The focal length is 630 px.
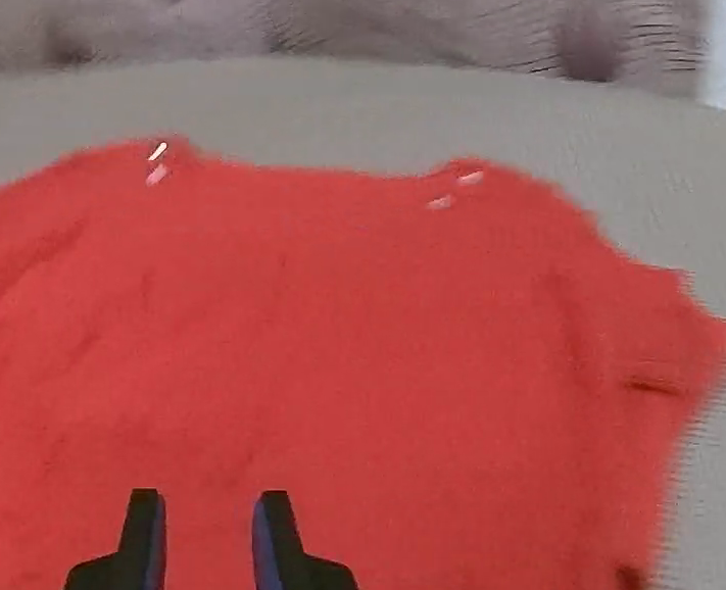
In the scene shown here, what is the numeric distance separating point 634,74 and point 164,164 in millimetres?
360

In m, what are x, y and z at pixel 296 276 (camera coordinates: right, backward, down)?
(-0.031, -0.297, -0.009)

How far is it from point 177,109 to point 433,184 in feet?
0.806

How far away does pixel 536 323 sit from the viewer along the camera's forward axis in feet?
0.866

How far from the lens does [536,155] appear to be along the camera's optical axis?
0.386 meters

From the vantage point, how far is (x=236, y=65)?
0.533 m

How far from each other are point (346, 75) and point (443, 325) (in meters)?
0.298

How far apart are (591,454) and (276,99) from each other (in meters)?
0.360

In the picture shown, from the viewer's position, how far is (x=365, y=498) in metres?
0.208

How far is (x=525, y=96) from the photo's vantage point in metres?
0.453

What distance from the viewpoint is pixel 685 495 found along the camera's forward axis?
0.683 ft

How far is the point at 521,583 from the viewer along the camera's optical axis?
18.1cm

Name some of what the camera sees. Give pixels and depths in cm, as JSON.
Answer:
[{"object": "red garment", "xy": [257, 369], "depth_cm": 25.5}]

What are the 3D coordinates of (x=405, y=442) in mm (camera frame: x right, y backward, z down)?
(17, -224, 53)

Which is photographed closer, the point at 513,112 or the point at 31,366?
the point at 31,366

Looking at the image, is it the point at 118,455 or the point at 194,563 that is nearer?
the point at 194,563

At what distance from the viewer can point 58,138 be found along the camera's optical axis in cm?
46.1

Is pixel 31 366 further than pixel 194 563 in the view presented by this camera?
Yes
